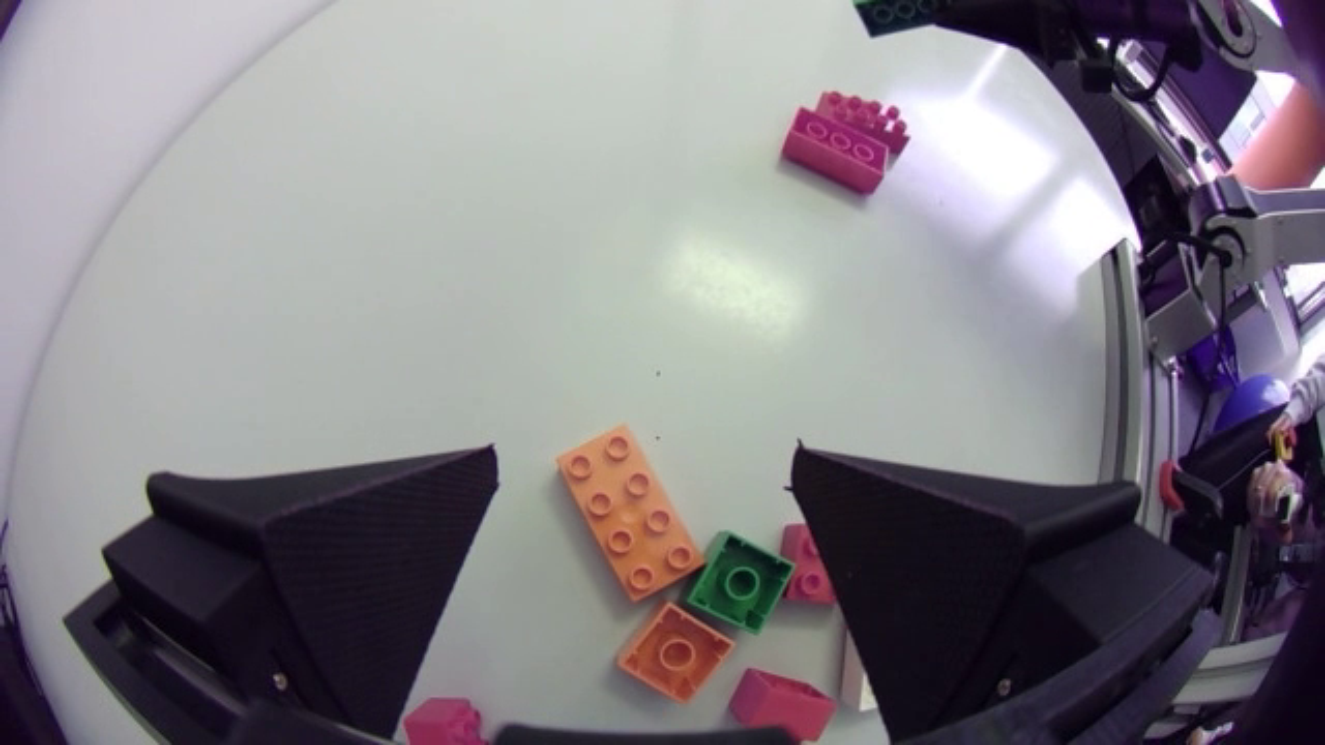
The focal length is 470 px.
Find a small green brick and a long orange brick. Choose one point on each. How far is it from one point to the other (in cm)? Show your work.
Small green brick: at (740, 580), depth ≈ 15.9 cm
Long orange brick: at (626, 510), depth ≈ 16.6 cm
Difference in the image plane ≈ 5.1 cm
Depth difference = 16.6 - 15.9 = 0.7 cm
Straight-line distance = √(difference in the image plane² + depth difference²) = √(5.1² + 0.7²) = 5.1 cm
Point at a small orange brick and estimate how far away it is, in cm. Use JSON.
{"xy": [678, 652], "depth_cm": 14.6}
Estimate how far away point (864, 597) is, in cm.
7.3
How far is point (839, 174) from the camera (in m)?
0.255
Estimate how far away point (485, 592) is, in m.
0.167
